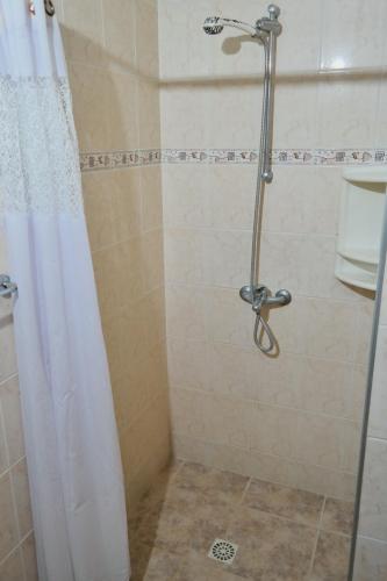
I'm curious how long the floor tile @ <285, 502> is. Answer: close to 0.3 m
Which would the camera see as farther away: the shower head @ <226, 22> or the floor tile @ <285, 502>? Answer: Probably the floor tile.
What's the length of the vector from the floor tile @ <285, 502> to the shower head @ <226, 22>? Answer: Roughly 2.0 m.
